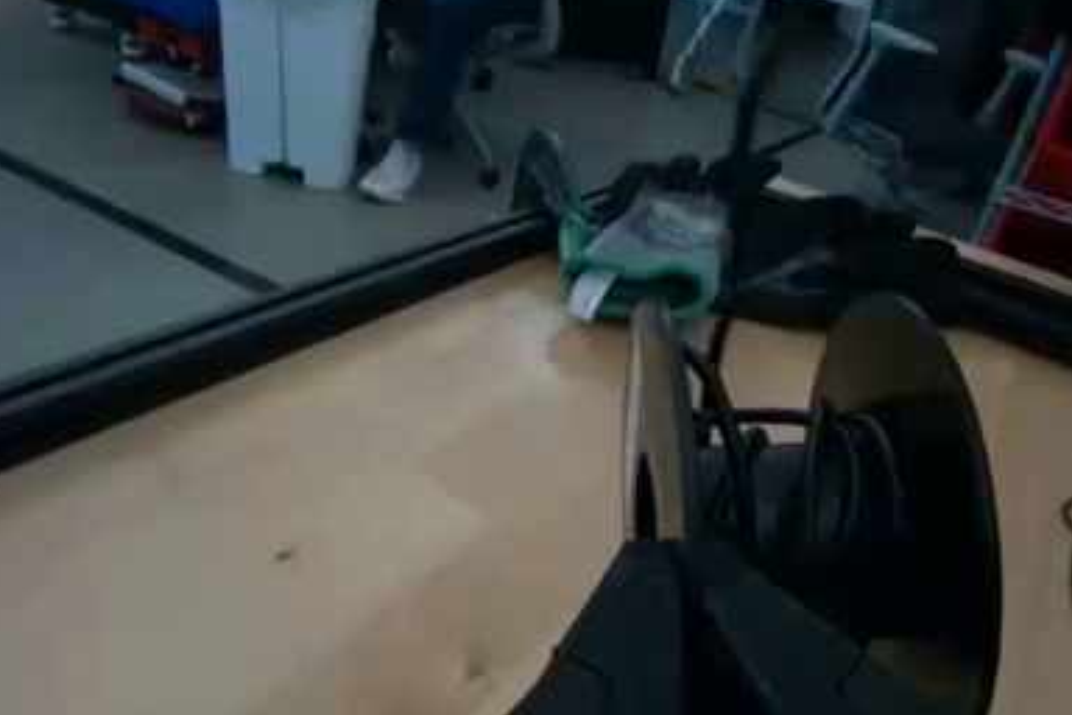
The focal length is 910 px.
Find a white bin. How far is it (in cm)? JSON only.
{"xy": [297, 18], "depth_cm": 243.4}
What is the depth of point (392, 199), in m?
2.70
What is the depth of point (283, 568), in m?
0.27
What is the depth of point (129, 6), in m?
2.94
